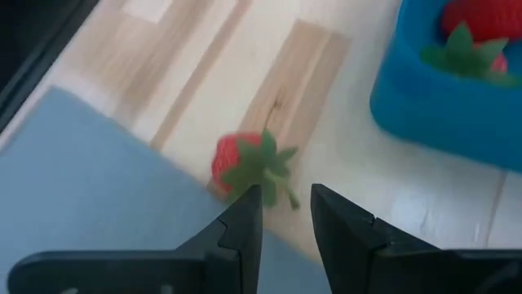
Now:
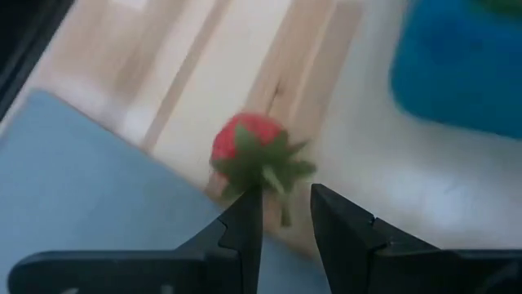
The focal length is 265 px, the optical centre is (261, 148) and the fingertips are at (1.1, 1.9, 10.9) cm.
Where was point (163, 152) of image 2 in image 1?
[170, 152]
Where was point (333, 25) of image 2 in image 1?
[325, 53]
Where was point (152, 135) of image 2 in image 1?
[161, 137]
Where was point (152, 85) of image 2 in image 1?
[163, 91]
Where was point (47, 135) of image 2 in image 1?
[62, 129]
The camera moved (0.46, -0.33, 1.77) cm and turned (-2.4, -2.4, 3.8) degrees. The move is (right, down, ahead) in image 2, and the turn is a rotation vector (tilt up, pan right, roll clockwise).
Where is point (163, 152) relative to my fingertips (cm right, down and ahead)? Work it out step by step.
Same point in image 1: (170, 152)
Lens distortion: small
Without the rotation = (170, 152) rotated by (2.4, 2.4, -3.8) degrees = (182, 147)
Disparity in x = 182 − 163 = 19 px
Pixels from centre = 182 − 261 = -79 px
Depth = (focal length × move right − pixels from centre × move ahead) ÷ disparity = (265 × 0.46 − (-79) × 1.77) ÷ 19 = (121.9 − (-139.83)) ÷ 19 = 261.73 ÷ 19 = 13.8 cm
Right of the camera = (x − centre x) × depth ÷ focal length = (163 − 261) × 13.8 ÷ 265 = -5.1 cm
Down from the camera = (y − centre y) × depth ÷ focal length = (152 − 148) × 13.8 ÷ 265 = 0.2 cm
Offset = (right, down, depth) − fingertips = (-5.1, 0.2, 13.8) − (1.1, 1.9, 10.9) = (-6.2, -1.7, 2.9) cm
Would the fingertips close on that exact spot? no
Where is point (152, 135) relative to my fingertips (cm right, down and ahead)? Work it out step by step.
Same point in image 1: (161, 137)
Lens distortion: small
Without the rotation = (161, 137) rotated by (2.4, 2.4, -3.8) degrees = (172, 132)
Disparity in x = 172 − 152 = 20 px
Pixels from centre = 172 − 261 = -89 px
Depth = (focal length × move right − pixels from centre × move ahead) ÷ disparity = (265 × 0.46 − (-89) × 1.77) ÷ 20 = (121.9 − (-157.53)) ÷ 20 = 279.43 ÷ 20 = 14.0 cm
Right of the camera = (x − centre x) × depth ÷ focal length = (152 − 261) × 14.0 ÷ 265 = -5.8 cm
Down from the camera = (y − centre y) × depth ÷ focal length = (135 − 148) × 14.0 ÷ 265 = -0.7 cm
Offset = (right, down, depth) − fingertips = (-5.8, -0.7, 14.0) − (1.1, 1.9, 10.9) = (-6.9, -2.6, 3.1) cm
Would the fingertips close on that exact spot? no
